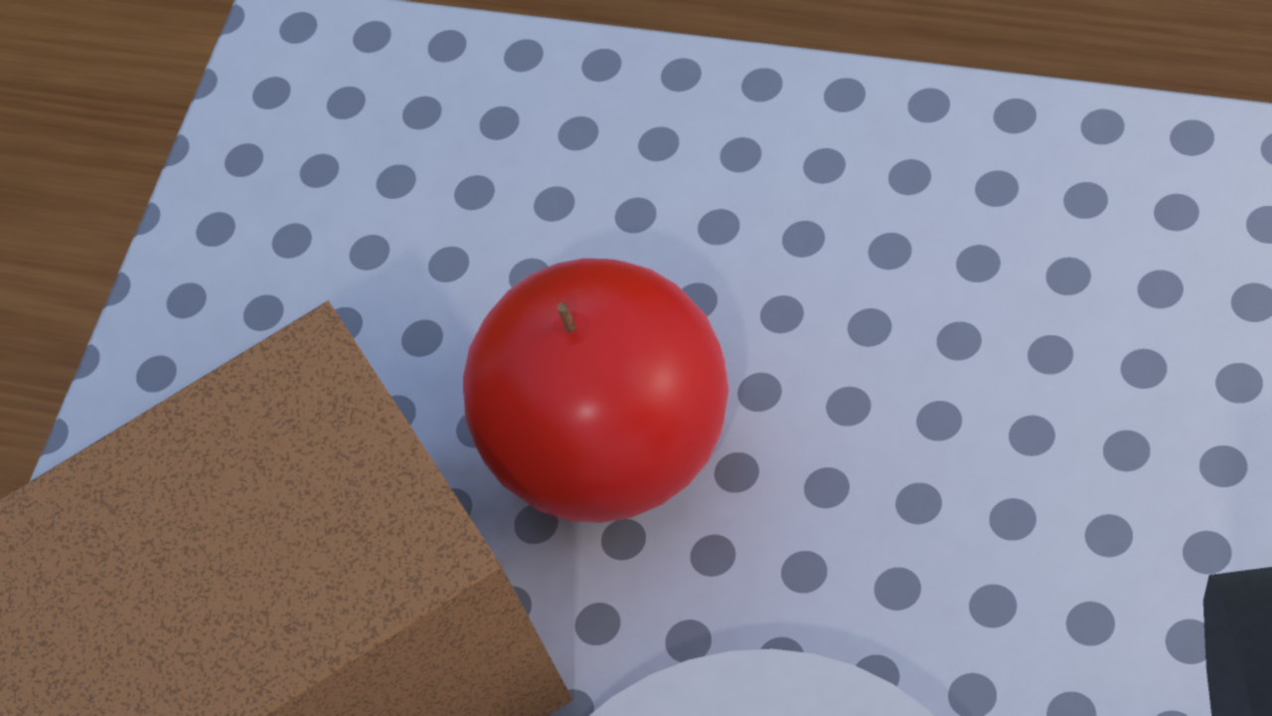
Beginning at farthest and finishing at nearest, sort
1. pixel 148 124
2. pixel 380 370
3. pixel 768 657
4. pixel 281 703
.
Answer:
1. pixel 148 124
2. pixel 380 370
3. pixel 768 657
4. pixel 281 703

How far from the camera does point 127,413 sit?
0.686m

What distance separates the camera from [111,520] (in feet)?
1.890

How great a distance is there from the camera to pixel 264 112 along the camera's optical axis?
2.394 feet

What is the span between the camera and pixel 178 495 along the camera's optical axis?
0.576 meters

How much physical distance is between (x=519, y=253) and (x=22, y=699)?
0.198m

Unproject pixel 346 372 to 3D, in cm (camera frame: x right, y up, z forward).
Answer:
(-6.8, -0.3, 58.4)

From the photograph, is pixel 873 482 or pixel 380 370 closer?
pixel 873 482

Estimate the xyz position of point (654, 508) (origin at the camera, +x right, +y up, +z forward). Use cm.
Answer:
(0.5, -3.9, 64.2)

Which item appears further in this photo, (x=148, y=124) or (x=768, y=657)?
(x=148, y=124)

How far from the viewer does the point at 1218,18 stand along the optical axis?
5.462 ft

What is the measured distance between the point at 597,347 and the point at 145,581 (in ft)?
0.390

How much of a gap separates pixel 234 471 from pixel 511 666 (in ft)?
0.260

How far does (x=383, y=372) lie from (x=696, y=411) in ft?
0.362

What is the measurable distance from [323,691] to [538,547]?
0.343ft

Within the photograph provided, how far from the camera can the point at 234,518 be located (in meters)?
0.570

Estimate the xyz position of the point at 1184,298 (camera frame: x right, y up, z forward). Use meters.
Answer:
(0.141, 0.015, 0.644)

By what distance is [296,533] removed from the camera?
565mm

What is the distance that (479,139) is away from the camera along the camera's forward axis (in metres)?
0.711

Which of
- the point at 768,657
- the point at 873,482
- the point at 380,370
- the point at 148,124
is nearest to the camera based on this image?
the point at 768,657

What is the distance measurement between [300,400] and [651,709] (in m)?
0.109

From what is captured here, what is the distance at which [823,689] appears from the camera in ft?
1.914
